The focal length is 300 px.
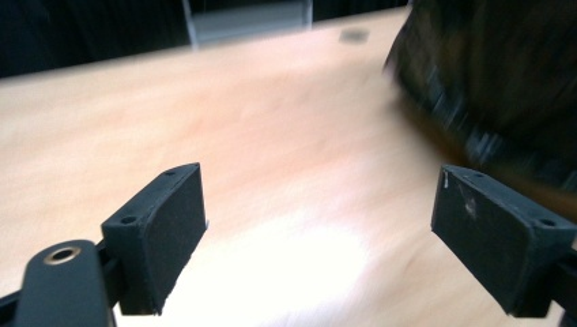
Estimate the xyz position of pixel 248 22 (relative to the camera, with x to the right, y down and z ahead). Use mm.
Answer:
(-243, -849, 1769)

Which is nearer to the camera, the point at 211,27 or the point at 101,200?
the point at 101,200

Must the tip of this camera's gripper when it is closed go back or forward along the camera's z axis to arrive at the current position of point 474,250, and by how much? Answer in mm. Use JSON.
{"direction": "back", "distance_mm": 33}

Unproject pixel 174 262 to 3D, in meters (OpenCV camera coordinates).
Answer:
(-0.031, 0.027, 0.079)

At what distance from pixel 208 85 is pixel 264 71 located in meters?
0.08

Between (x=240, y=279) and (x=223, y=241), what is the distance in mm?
30

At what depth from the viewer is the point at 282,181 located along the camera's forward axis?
234mm

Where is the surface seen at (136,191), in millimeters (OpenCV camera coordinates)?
(-119, 22, 230)

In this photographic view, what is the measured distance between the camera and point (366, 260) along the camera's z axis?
181 millimetres

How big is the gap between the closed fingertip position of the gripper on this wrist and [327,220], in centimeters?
9.8

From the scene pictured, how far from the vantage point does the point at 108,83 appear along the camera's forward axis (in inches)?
14.97

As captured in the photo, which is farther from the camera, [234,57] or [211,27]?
[211,27]

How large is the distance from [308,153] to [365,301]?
0.13 meters

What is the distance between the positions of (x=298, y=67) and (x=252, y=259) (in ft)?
0.97

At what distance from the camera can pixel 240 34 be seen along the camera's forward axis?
1.77 meters

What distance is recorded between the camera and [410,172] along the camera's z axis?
0.24m

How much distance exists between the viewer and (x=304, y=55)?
0.44 meters

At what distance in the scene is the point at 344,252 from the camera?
18.6 cm

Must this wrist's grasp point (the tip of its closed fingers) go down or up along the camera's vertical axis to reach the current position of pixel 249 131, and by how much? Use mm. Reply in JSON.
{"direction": "up", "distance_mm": 39}

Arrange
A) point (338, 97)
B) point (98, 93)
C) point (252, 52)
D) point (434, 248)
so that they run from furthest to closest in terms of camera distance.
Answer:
point (252, 52) > point (98, 93) > point (338, 97) > point (434, 248)

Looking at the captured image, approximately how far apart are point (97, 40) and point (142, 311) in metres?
2.04

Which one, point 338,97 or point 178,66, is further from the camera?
point 178,66

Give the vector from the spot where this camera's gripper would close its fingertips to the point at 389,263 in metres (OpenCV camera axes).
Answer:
(0.052, 0.053, 0.066)

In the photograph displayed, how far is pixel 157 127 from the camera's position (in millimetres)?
299

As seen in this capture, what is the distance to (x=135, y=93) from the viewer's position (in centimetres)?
35.9

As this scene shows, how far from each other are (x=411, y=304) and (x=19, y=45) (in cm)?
147.6

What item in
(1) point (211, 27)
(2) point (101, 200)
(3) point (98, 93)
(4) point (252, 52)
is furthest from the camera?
(1) point (211, 27)
